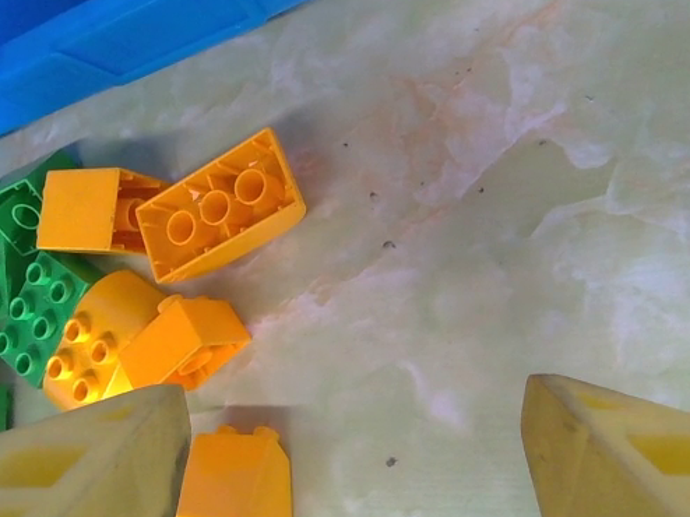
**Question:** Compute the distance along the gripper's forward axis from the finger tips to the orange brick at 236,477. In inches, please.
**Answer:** Roughly 2.0 in ahead of the tips.

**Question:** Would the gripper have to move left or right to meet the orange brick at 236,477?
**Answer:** The orange brick at 236,477? left.

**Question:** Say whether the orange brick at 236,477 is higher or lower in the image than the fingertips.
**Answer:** In the image, the orange brick at 236,477 appears lower than the fingertips.

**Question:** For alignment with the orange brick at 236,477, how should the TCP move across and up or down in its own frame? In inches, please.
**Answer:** Go 1.4 in left and 3.3 in down.

